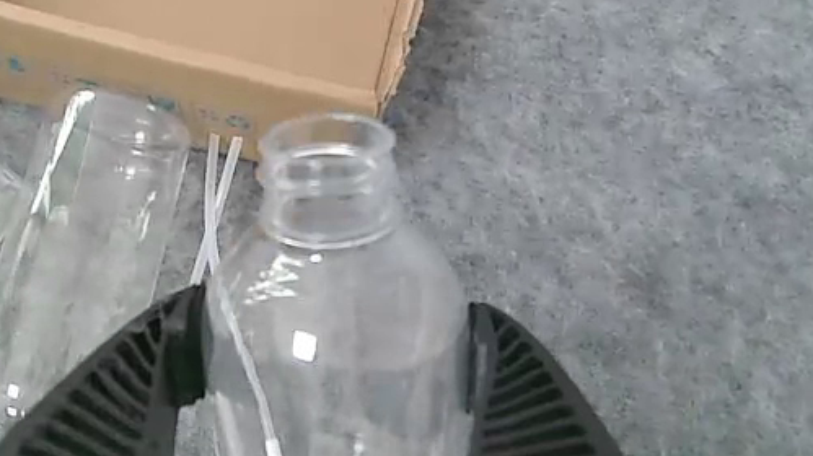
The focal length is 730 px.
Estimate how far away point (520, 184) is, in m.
0.243
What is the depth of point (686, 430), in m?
0.213
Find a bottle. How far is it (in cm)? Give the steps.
Pixel: (336, 311)
Edge pixels: (210, 352), (461, 352)
Span in the image = 461 − 210 = 251 px
Actual span ≈ 4.2 cm
Depth = focal length × actual span / span in the image = 730 × 4.2 / 251 = 12.2 cm
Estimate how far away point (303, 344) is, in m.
0.121
